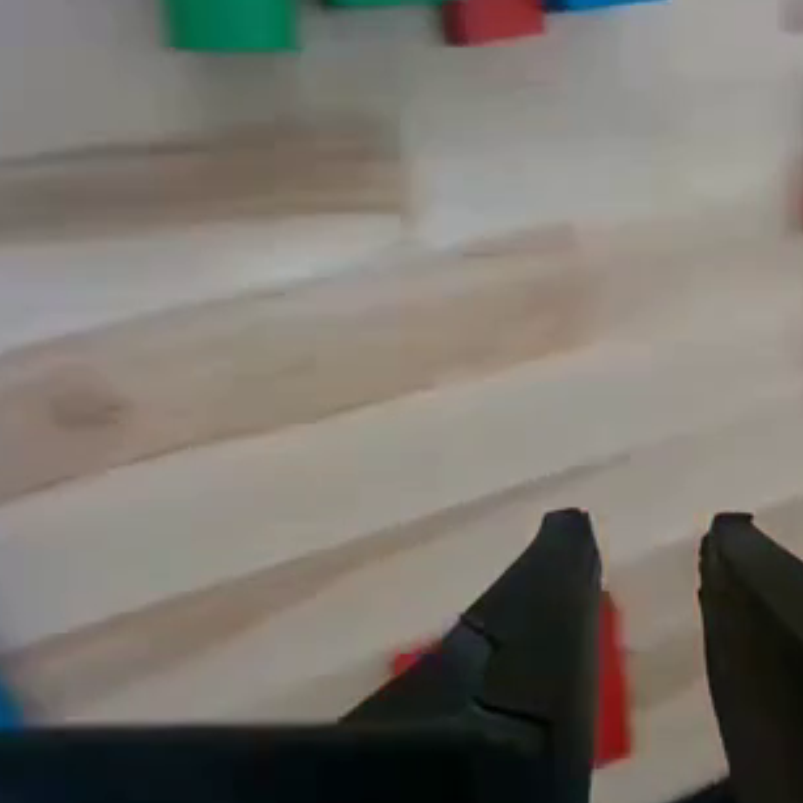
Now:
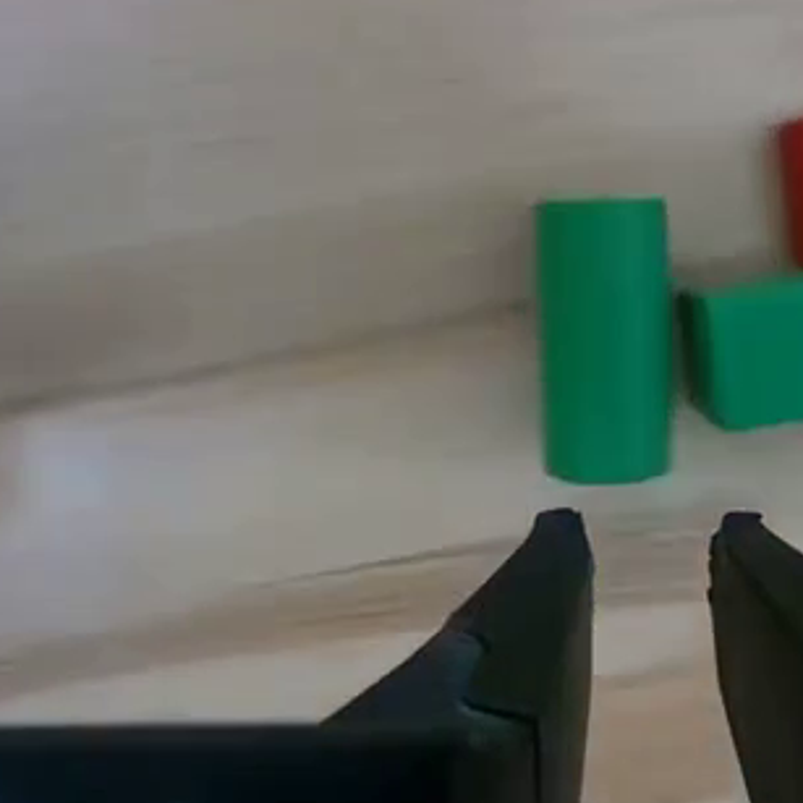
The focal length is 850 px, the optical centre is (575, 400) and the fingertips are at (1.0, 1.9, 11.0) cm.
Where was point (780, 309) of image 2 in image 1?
out of view
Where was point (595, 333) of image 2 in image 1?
out of view
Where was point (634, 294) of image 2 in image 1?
out of view
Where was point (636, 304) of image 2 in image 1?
out of view
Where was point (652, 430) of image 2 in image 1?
[273, 4]
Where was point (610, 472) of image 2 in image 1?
[233, 43]
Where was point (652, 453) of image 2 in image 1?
[276, 32]
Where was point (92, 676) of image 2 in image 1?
out of view
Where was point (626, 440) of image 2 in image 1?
[247, 16]
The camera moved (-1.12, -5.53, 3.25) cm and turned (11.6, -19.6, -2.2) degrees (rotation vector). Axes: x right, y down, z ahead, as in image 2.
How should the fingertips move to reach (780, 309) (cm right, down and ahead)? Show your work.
Same point in image 1: out of view, so can't triangulate
Depth ~ 17.6 cm
Right of the camera = (x - centre x) * depth / focal length = (780 - 575) * 17.6 / 850 = 4.2 cm
Down from the camera = (y - centre y) * depth / focal length = (309 - 400) * 17.6 / 850 = -1.9 cm
From the fingertips = (right, down, depth) - fingertips = (4.2, -1.9, 17.6) - (1.0, 1.9, 11.0) = (3.2, -3.8, 6.6) cm
Between the fingers? no
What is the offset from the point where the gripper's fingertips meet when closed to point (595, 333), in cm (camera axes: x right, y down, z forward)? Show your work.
Same point in image 1: out of view, so can't triangulate
Depth ~ 17.5 cm
Right of the camera = (x - centre x) * depth / focal length = (595 - 575) * 17.5 / 850 = 0.4 cm
Down from the camera = (y - centre y) * depth / focal length = (333 - 400) * 17.5 / 850 = -1.4 cm
From the fingertips = (right, down, depth) - fingertips = (0.4, -1.4, 17.5) - (1.0, 1.9, 11.0) = (-0.6, -3.3, 6.5) cm
Between the fingers? no
